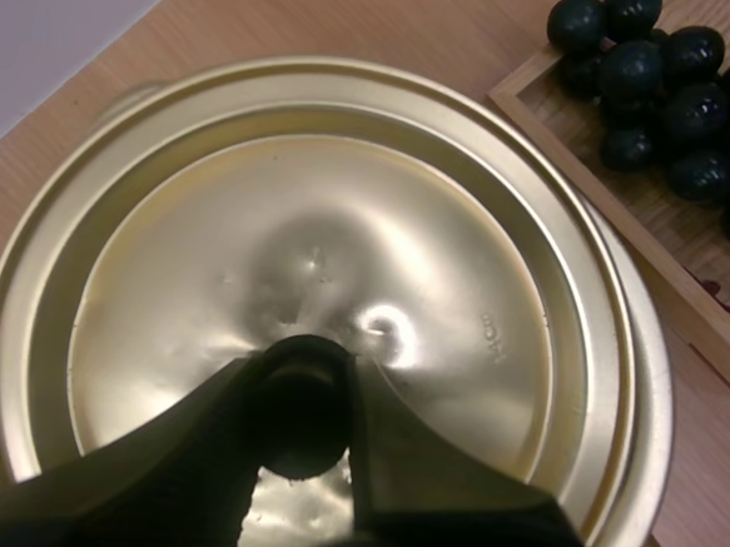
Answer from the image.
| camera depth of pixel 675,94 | 17 centimetres |
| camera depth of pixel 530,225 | 14 centimetres |
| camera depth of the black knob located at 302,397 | 11 centimetres |
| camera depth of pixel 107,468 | 7 centimetres |
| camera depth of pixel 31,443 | 14 centimetres |
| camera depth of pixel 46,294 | 14 centimetres |
